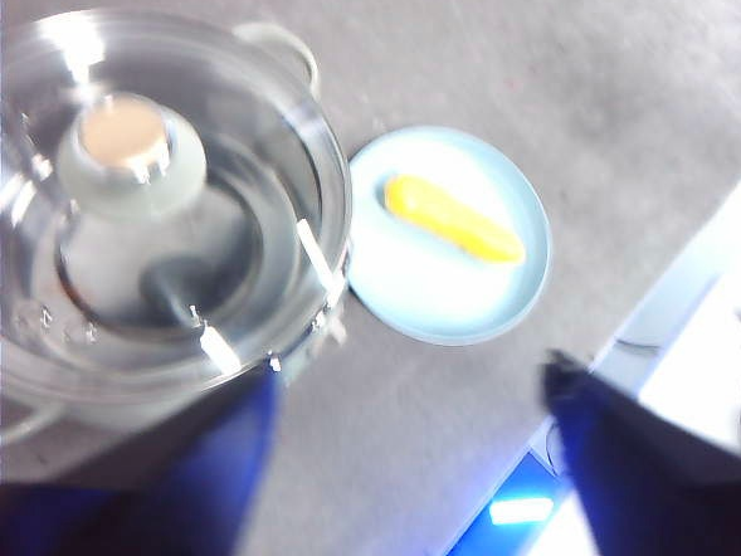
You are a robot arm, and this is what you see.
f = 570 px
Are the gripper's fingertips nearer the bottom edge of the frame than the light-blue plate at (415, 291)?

yes

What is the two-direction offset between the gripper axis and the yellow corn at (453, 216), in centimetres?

3.5 centimetres to the right, then 7.0 centimetres down

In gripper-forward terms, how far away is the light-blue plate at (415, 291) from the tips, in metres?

0.331 metres

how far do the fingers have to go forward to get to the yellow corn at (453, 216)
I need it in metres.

0.357 metres

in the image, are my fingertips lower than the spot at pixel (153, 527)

no

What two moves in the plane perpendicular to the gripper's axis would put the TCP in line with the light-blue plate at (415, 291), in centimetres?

0.3 centimetres to the right, then 12.8 centimetres down

